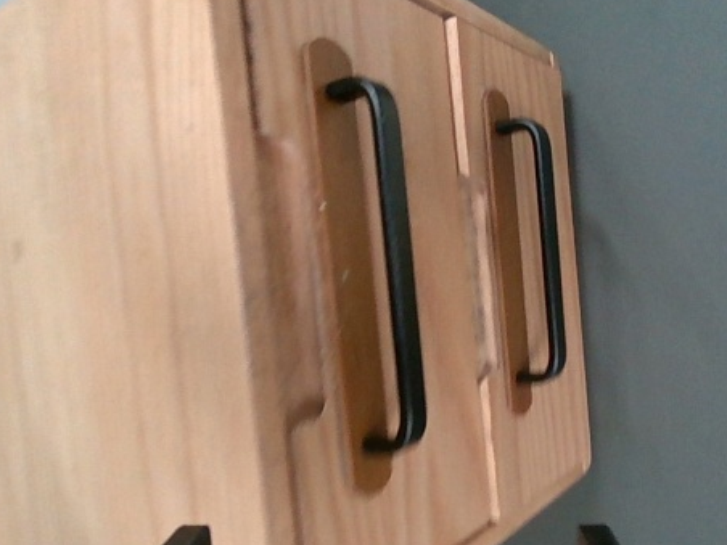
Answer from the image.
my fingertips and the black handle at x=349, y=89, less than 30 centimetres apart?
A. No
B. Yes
B
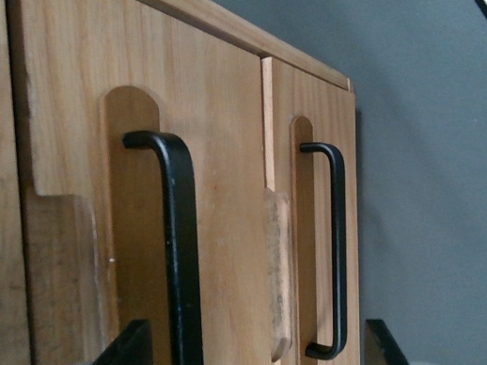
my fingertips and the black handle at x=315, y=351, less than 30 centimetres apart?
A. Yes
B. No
A
